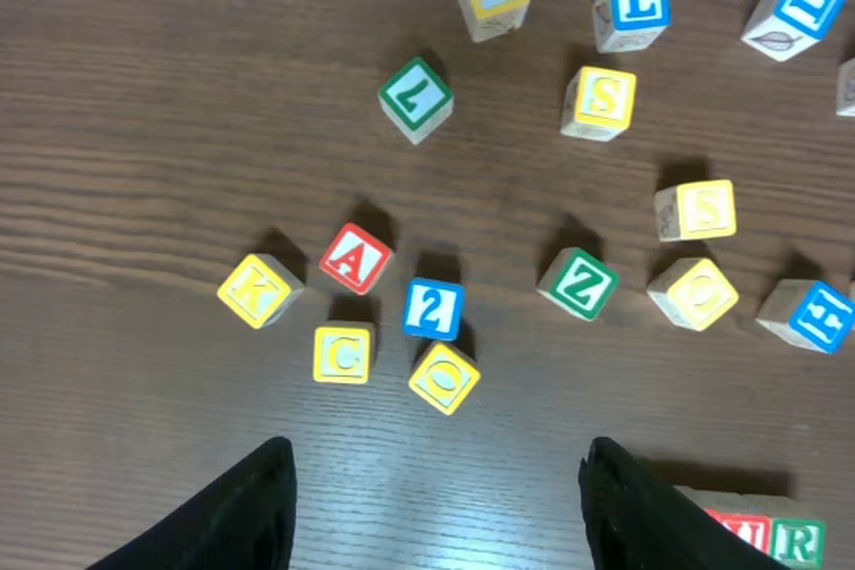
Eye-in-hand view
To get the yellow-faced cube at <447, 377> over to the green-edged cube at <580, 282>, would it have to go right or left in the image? right
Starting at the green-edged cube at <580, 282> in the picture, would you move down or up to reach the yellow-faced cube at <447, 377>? down
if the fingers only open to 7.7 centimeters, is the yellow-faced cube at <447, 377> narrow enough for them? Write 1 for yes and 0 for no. 1
